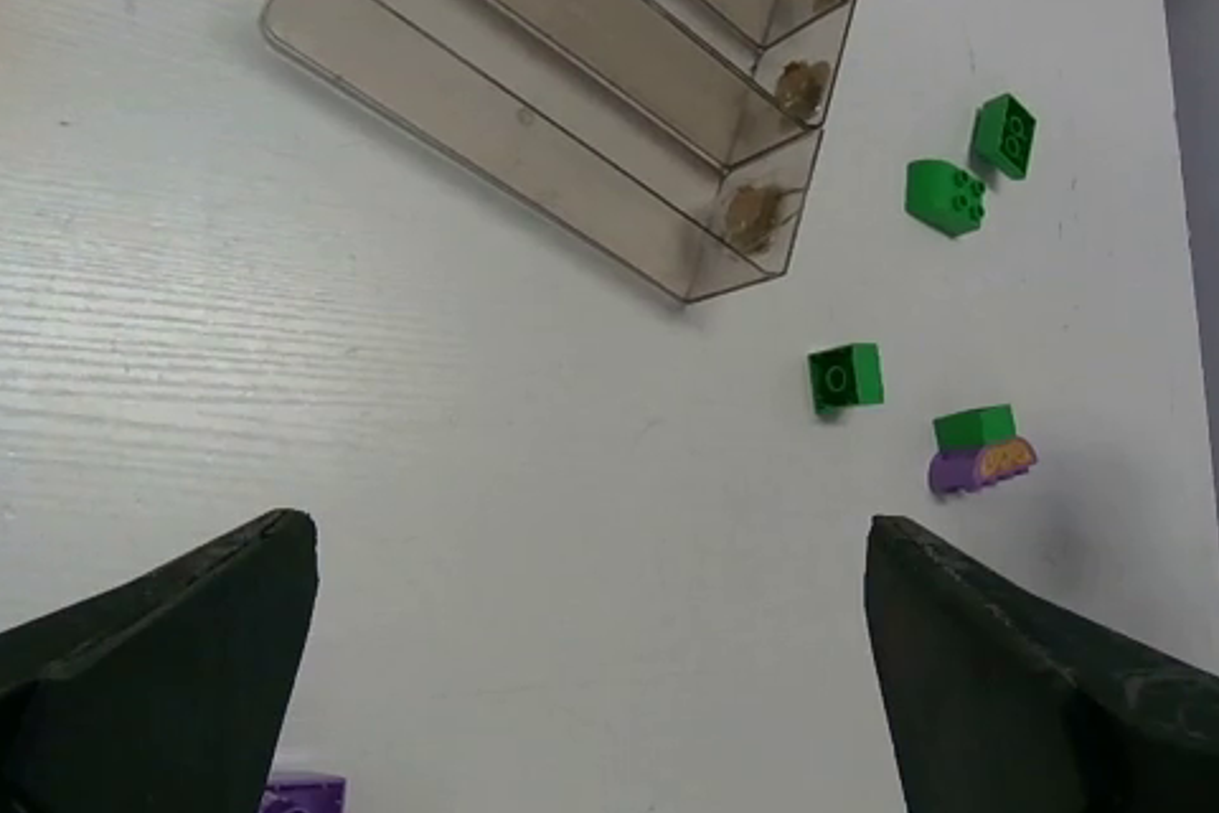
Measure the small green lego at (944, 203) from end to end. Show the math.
Actual size ~ 4.0 cm
Endpoints: (942, 231), (948, 163)
Size in pixels = sqrt((948 - 942)**2 + (231 - 163)**2) = 68 px
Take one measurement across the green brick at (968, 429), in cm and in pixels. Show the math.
Actual size ~ 4.5 cm
Endpoints: (935, 436), (1015, 420)
Size in pixels = sqrt((1015 - 935)**2 + (436 - 420)**2) = 82 px
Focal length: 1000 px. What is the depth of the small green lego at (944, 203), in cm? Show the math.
Depth = focal length * actual size / size in pixels = 1000 * 4.0 / 68 = 58.8 cm
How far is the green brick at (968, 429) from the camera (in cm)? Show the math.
Depth = focal length * actual size / size in pixels = 1000 * 4.5 / 82 = 54.9 cm
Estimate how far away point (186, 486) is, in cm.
34.5
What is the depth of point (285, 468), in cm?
36.6
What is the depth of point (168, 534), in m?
0.340
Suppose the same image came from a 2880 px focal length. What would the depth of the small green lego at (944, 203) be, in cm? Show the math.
Depth = focal length * actual size / size in pixels = 2880 * 4.0 / 68 = 169.4 cm
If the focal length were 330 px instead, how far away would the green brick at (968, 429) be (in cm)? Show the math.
Depth = focal length * actual size / size in pixels = 330 * 4.5 / 82 = 18.1 cm
